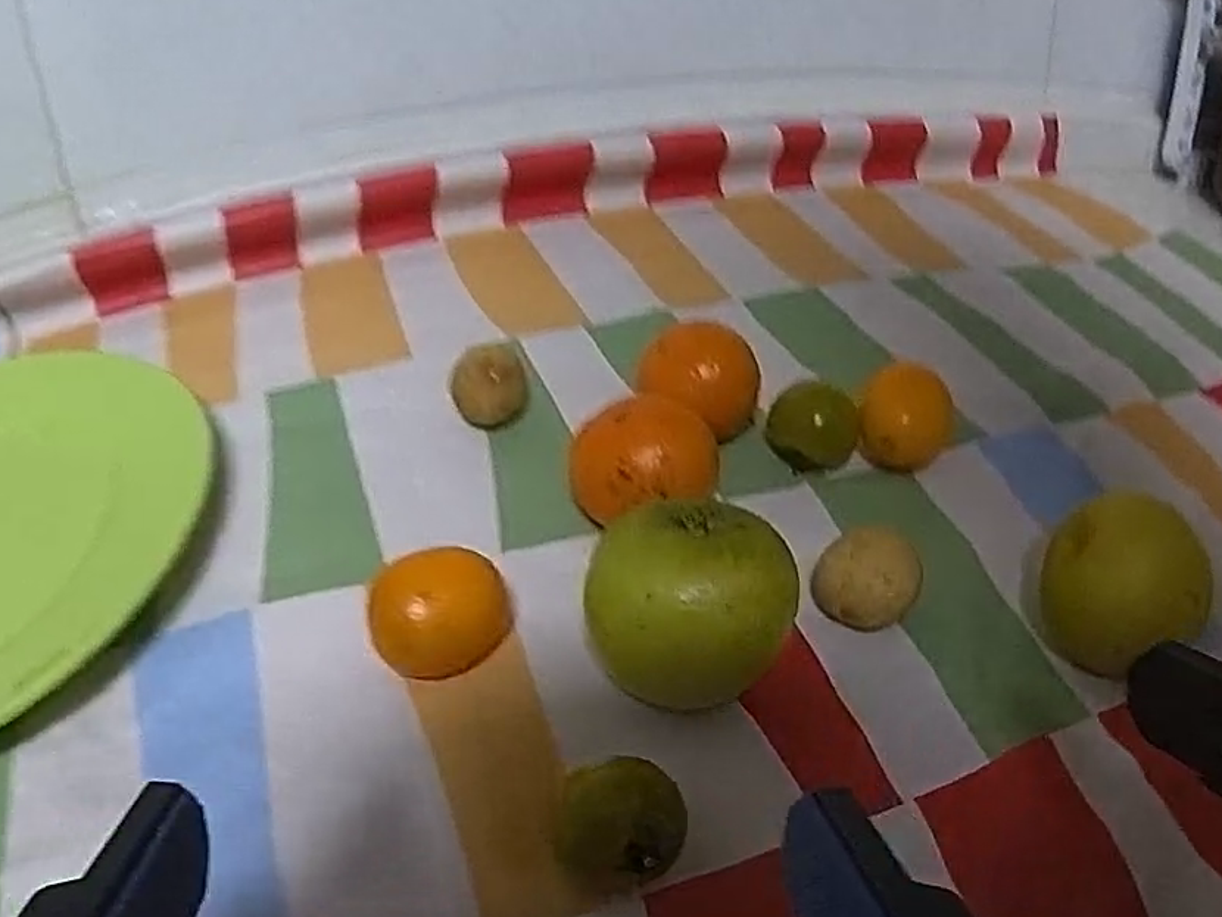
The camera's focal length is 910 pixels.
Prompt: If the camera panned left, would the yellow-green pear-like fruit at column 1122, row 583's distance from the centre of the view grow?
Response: Yes

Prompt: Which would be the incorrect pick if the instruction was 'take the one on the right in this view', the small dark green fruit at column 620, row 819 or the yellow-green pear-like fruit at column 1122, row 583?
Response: The small dark green fruit

